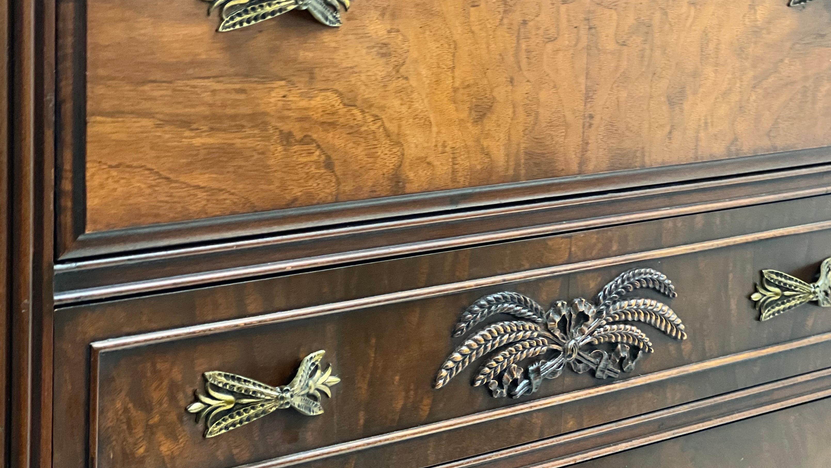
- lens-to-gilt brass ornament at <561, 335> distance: 1.43 m
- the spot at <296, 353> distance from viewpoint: 1.30 m
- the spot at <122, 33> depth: 1.17 m
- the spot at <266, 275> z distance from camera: 1.27 m
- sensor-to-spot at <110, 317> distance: 1.21 m
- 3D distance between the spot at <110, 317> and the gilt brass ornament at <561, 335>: 0.37 m
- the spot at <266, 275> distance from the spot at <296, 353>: 0.06 m
